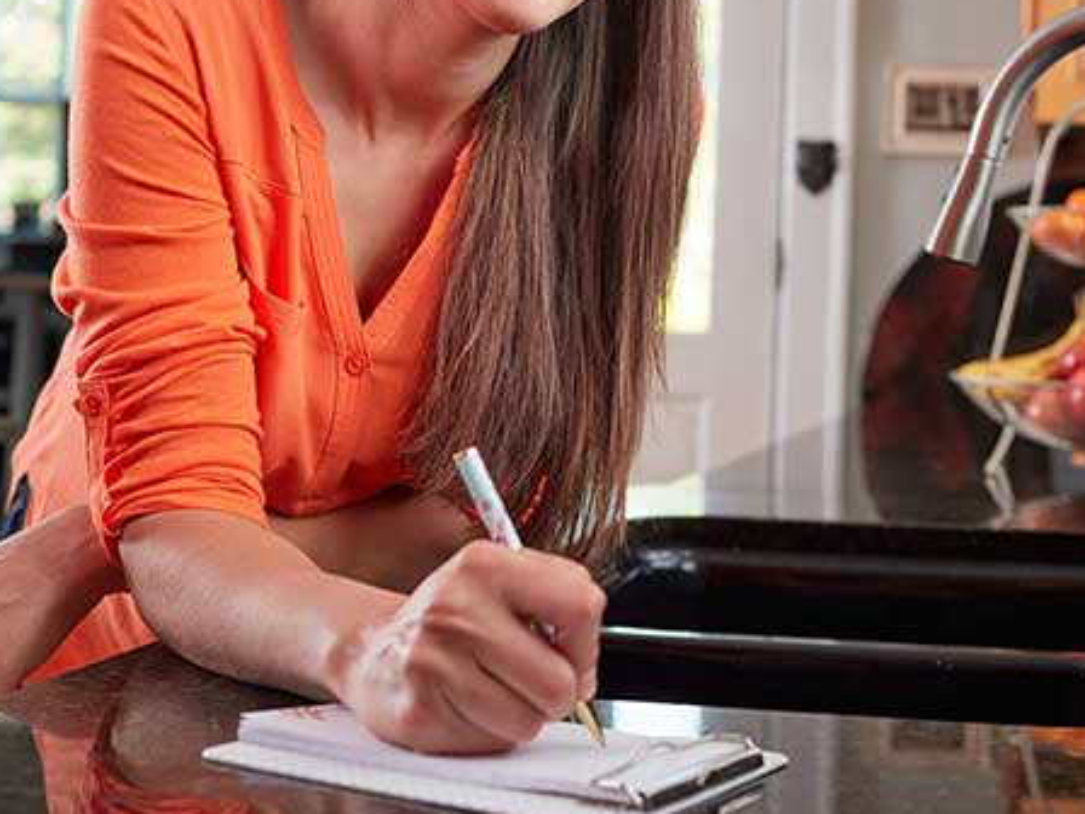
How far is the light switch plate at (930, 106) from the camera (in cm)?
364.1
